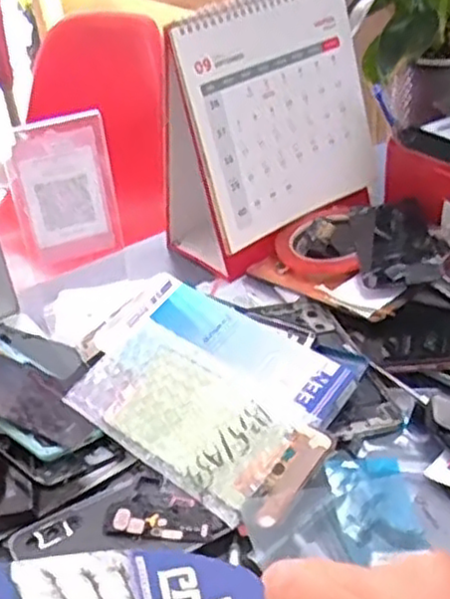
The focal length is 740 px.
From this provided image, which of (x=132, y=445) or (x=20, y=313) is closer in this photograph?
(x=132, y=445)

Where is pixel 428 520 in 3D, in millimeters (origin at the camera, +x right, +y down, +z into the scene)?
(127, 138, 455)

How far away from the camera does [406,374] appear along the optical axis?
0.572 m

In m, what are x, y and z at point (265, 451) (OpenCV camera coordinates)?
(0.026, 0.097, 0.467)

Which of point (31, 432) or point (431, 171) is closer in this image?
point (31, 432)

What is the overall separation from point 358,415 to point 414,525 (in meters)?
0.100

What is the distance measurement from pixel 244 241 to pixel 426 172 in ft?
0.607

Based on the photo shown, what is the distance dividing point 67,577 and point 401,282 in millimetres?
450

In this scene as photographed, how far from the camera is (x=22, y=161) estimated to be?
575mm

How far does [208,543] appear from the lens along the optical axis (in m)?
0.444

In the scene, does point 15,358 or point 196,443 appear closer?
point 196,443

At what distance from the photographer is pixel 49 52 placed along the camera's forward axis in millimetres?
1494

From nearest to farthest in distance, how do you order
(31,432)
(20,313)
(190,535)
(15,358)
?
(190,535), (31,432), (15,358), (20,313)

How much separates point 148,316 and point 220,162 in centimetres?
17.1

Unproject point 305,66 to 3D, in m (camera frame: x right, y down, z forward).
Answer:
(0.076, -0.220, 0.709)

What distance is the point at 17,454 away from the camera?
496 mm

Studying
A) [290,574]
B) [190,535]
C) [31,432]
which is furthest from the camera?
[31,432]

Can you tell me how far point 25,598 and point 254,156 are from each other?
51.8 cm

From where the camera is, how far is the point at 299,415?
0.483 metres

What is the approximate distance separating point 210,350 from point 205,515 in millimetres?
130

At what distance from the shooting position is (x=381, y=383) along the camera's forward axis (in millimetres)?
557

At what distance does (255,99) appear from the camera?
0.677 metres

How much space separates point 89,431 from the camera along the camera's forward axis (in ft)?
1.692
